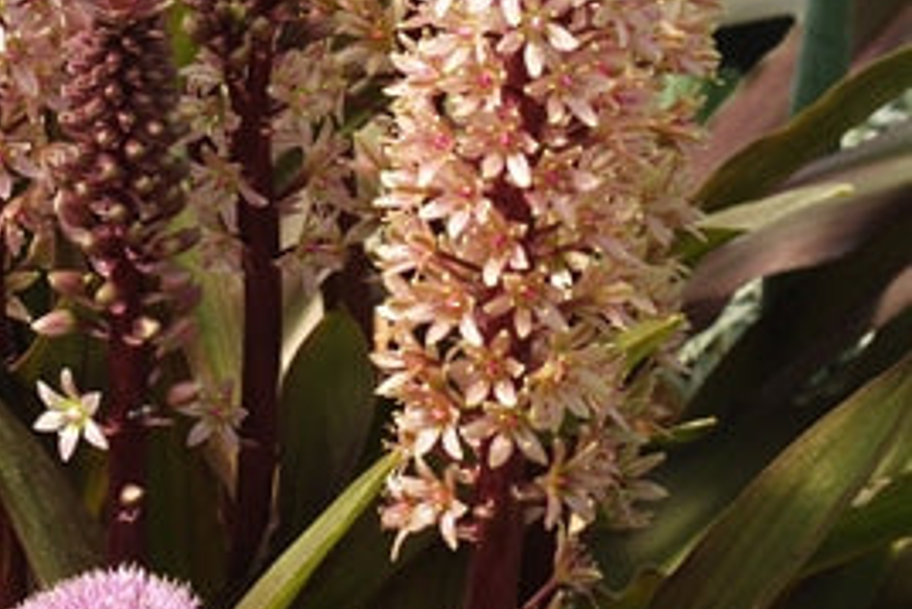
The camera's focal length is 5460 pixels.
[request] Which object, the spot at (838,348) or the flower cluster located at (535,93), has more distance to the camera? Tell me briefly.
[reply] The farther one is the spot at (838,348).
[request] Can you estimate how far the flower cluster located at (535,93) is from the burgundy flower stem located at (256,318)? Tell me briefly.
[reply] Just about 17 centimeters.
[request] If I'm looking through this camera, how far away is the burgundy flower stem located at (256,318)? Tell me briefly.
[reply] Approximately 133 centimeters.
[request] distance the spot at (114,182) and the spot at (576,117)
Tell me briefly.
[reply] Just about 11 centimeters.
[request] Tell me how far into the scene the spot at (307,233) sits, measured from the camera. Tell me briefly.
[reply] 133 centimeters.
